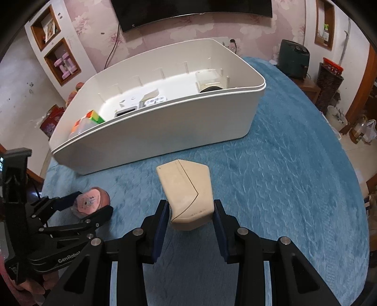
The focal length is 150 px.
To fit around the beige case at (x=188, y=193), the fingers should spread 3.6 centimetres.
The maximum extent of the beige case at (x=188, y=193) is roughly 5.9 centimetres.
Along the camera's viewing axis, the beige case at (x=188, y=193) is 11.0 centimetres out.
